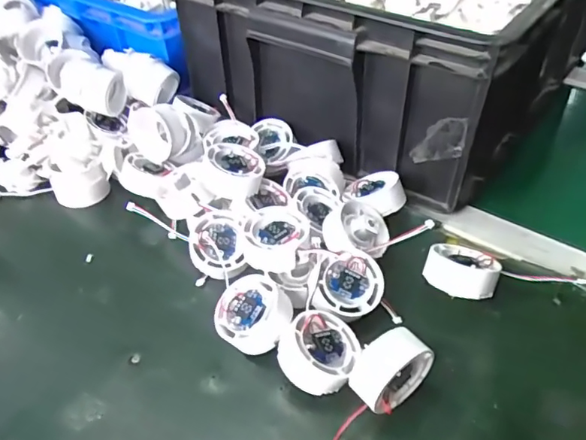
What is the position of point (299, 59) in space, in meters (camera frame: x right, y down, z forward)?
(0.006, -0.156, 0.507)

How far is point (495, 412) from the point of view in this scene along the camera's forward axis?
34.1 cm

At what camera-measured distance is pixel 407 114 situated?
0.450m

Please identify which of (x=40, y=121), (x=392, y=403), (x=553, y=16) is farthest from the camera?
(x=40, y=121)

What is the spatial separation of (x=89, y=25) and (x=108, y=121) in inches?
6.33

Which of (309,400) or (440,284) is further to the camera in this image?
(440,284)

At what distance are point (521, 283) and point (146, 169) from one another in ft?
1.168

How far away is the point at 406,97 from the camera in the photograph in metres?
0.434

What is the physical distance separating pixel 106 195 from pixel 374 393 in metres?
0.353

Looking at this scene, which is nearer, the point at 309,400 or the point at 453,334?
the point at 309,400

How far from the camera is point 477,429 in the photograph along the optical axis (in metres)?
0.333

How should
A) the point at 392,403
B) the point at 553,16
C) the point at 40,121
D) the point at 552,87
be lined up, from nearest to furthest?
the point at 392,403 → the point at 553,16 → the point at 40,121 → the point at 552,87

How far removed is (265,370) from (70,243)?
0.823 feet

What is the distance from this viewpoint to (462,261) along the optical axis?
15.81 inches

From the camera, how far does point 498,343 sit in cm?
38.6

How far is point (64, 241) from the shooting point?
49.6cm

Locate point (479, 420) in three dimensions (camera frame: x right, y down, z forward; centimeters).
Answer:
(12.4, 13.4, 33.8)

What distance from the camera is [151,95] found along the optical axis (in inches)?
22.48

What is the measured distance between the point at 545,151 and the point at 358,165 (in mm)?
427

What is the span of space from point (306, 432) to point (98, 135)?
396mm

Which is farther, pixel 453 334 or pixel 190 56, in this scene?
pixel 190 56

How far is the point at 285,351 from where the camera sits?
1.143 feet

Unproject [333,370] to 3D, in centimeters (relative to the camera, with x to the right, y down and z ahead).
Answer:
(2.7, 10.1, 33.8)
